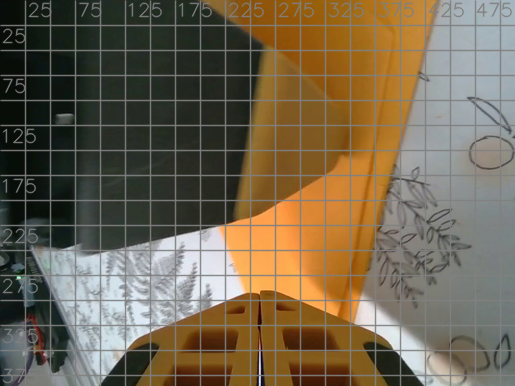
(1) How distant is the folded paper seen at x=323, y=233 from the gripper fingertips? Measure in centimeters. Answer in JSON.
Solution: {"answer_cm": 3.2}
